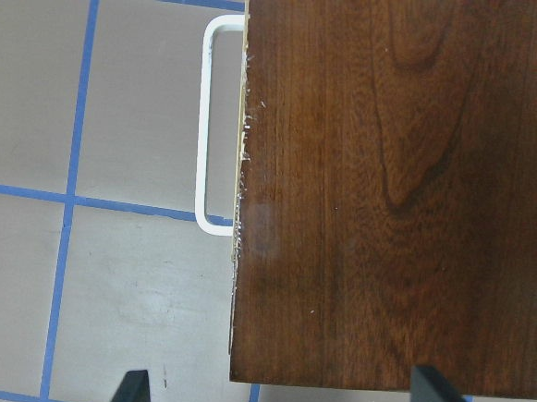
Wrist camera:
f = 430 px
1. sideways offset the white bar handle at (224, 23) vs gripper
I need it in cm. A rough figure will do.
left: 3
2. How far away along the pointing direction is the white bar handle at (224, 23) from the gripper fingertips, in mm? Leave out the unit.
187
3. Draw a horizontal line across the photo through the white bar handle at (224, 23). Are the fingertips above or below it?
below
